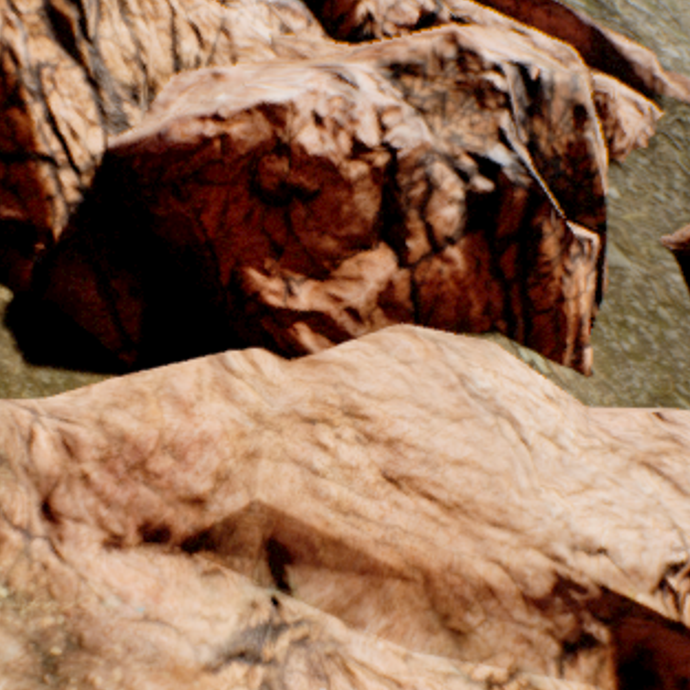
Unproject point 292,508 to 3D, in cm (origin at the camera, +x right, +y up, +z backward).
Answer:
(-97, -287, -1210)

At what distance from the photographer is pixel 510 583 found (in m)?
12.8

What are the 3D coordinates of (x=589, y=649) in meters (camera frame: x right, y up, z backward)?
(4.30, -5.47, -12.77)

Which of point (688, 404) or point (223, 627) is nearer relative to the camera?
point (223, 627)

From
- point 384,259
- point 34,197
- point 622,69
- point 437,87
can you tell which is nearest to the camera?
point 34,197

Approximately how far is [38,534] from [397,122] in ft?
41.2

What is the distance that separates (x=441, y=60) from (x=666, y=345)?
13.0 meters

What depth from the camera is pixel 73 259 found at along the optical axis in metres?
14.7

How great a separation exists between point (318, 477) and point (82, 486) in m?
4.16

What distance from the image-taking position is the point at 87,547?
1106 cm

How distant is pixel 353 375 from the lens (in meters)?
14.8

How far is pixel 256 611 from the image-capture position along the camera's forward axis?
10.8m

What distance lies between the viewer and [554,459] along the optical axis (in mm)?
15479

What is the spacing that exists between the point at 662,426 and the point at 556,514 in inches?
218

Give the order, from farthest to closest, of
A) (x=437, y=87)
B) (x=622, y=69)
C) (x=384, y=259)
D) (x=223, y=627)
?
(x=622, y=69)
(x=437, y=87)
(x=384, y=259)
(x=223, y=627)

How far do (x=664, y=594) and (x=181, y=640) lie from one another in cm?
890

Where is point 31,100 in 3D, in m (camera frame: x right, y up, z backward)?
(-6.54, 5.04, -14.37)

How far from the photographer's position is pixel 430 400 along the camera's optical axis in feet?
48.6

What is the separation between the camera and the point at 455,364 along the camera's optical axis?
1605cm

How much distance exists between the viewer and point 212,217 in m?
15.0

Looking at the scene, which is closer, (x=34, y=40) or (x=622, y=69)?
(x=34, y=40)

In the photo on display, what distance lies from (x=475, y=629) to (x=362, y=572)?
2231 mm
